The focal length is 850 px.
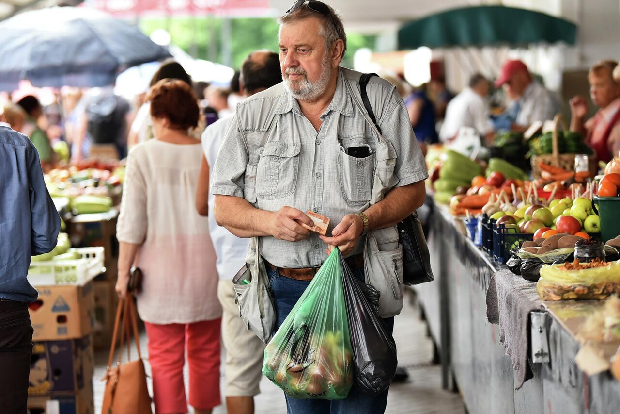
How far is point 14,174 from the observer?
3.36 meters

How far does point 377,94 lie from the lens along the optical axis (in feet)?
10.6

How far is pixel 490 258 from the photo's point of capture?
12.5ft

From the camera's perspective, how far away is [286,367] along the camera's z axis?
2967mm

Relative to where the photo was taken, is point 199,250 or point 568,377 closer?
point 568,377

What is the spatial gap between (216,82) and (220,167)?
53.5ft

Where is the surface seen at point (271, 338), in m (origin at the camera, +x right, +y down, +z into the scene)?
(-0.15, 0.50, 3.28)

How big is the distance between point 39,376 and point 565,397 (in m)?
3.24

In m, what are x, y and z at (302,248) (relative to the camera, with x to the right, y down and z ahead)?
(-0.03, 0.16, 3.17)

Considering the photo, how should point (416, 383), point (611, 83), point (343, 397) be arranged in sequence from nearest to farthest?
1. point (343, 397)
2. point (416, 383)
3. point (611, 83)

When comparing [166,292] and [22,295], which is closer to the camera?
[22,295]

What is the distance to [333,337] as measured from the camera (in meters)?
2.94

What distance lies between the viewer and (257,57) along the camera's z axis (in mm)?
4391

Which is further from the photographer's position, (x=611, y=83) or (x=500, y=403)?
(x=611, y=83)

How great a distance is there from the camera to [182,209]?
15.5ft

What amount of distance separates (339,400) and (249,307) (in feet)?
1.60

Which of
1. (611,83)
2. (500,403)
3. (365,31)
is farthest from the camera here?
(365,31)

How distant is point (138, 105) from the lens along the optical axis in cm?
1233

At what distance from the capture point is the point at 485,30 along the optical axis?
37.3 ft

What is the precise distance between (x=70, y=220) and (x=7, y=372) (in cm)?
371

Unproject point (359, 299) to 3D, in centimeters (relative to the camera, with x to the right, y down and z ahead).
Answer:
(17, 33, 300)

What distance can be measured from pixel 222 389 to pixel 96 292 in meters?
1.65

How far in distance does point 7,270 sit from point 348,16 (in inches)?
758
